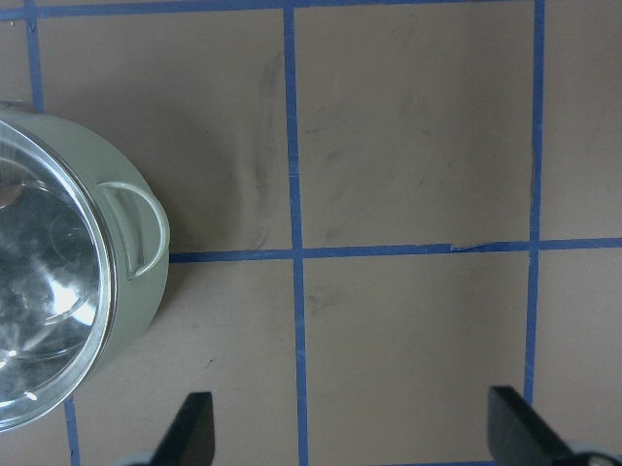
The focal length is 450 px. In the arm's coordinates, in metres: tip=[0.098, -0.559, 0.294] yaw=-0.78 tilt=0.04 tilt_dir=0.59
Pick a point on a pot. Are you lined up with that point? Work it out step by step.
Pot: pixel (98, 310)
Spot straight below the gripper: (323, 269)
Offset right in the picture ~ -0.165 m
Offset up in the picture ~ -0.006 m
Picture right, in the arm's axes = (cos(yaw), sin(yaw)) = (cos(-0.78), sin(-0.78)) = (0.711, -0.703)
Picture up, in the arm's axes = (-sin(yaw), cos(yaw)) = (0.703, 0.711)
Move = offset right * picture right + offset up * picture up = -0.165 * (0.711, -0.703) + (-0.006) * (0.703, 0.711) = (-0.122, 0.112) m
Target = tip + move = (0.098, -0.559) + (-0.122, 0.112) = (-0.024, -0.447) m
Length of the move = sqrt((-0.122)**2 + 0.112**2) = 0.166 m
Lined up (within 0.02 m)? 0.166 >= 0.02, so no
